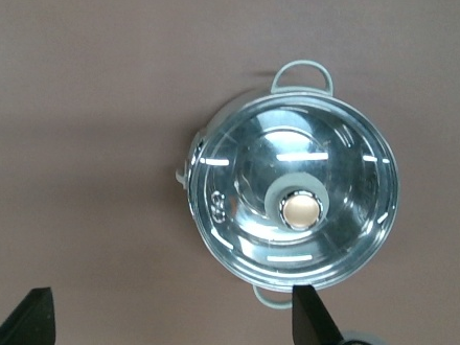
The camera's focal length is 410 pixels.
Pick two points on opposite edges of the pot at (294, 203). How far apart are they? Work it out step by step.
True size ≈ 24.1 cm
Edge pixels: (214, 254), (368, 121)
Size in pixels = √((368 − 214)² + (254 − 121)²) = 203 px
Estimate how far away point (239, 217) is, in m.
0.552
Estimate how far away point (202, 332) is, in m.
0.656
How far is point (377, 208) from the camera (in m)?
0.486
